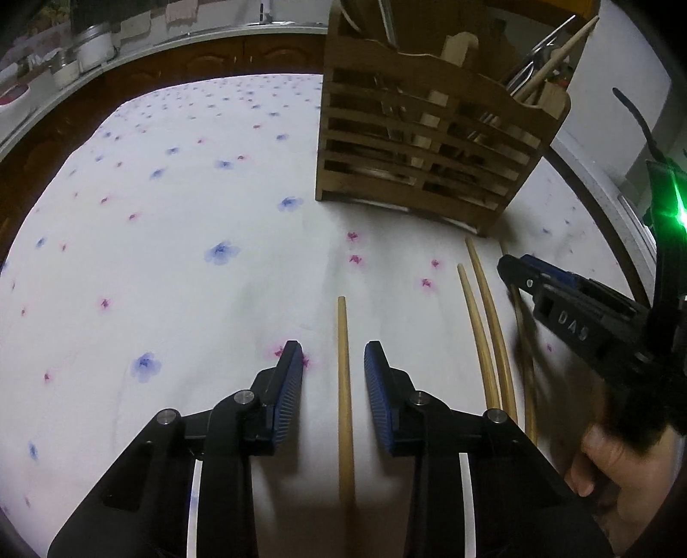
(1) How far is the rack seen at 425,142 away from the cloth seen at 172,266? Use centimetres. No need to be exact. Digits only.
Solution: 17
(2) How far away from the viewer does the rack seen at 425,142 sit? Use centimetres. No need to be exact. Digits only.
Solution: 13
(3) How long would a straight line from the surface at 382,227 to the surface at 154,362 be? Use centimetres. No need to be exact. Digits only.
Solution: 16
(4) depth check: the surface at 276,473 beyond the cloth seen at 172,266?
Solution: No.
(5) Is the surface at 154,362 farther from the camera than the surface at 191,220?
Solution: No.
